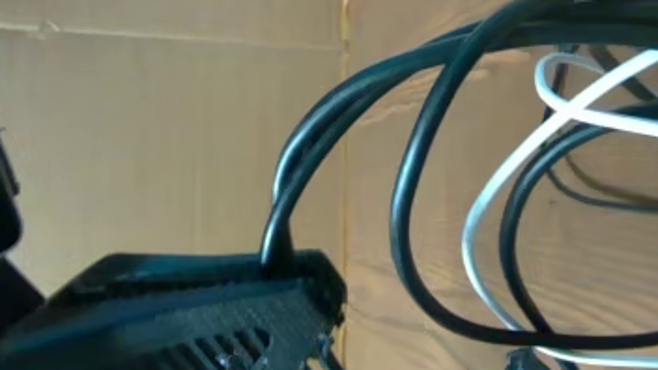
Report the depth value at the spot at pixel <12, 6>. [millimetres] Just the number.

828

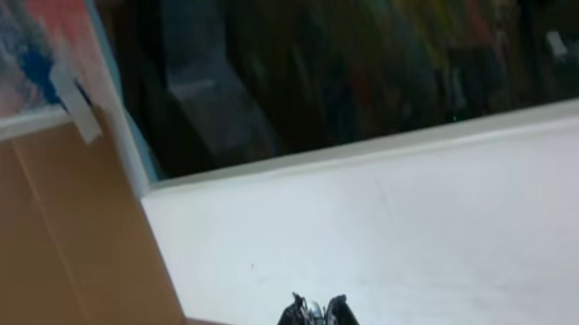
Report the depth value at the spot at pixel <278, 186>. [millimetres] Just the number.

803

